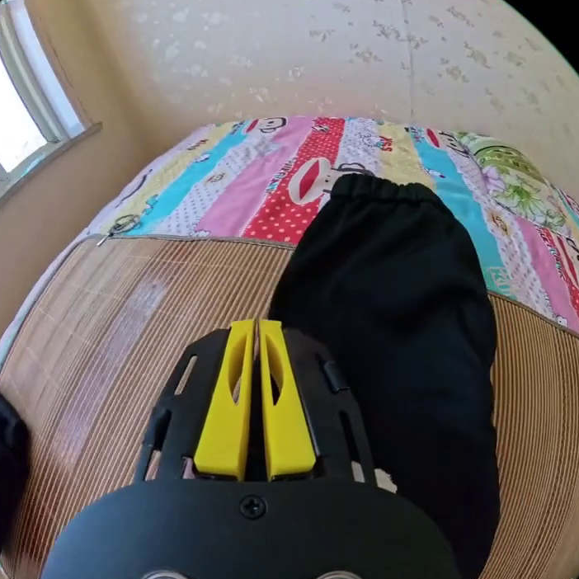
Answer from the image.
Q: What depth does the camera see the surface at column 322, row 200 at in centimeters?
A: 38.8
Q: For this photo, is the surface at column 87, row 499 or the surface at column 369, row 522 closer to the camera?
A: surface at column 369, row 522
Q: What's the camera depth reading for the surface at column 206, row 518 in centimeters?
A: 3.2
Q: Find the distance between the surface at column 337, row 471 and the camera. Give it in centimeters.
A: 5.1
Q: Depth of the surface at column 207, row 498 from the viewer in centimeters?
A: 3.6
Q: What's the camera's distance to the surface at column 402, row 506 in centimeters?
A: 3.8
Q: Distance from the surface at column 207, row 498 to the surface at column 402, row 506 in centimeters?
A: 4.9
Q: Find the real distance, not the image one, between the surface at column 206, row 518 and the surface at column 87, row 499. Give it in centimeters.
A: 27.8
